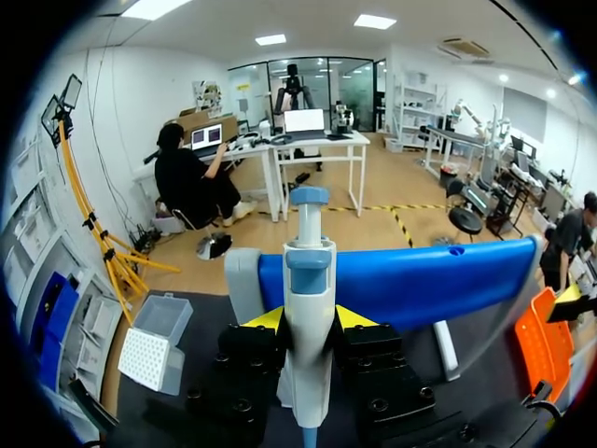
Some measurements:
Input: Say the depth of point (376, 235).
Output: Approximately 5.4 feet
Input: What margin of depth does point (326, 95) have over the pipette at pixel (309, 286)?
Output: Approximately 14.1 feet
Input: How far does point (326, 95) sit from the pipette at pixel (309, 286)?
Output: Approximately 18.7 feet
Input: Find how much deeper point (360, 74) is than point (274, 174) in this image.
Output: Approximately 7.5 feet
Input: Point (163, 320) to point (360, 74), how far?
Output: Approximately 19.8 feet
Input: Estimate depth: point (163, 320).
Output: Approximately 1.0 feet
